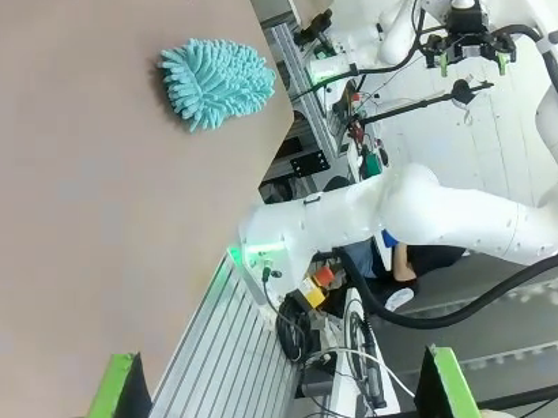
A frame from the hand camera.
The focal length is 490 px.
true distance pixel [452, 154] to pixel [305, 199]: 257.2 centimeters
depth offset pixel [305, 199] relative to pixel [184, 312]: 46.3 centimeters
pixel [153, 162] to pixel [34, 134] straight line: 16.5 centimeters
estimated depth of pixel [19, 279]: 31.5 centimeters
Distance (pixel [135, 249], pixel [19, 279]): 14.3 centimeters
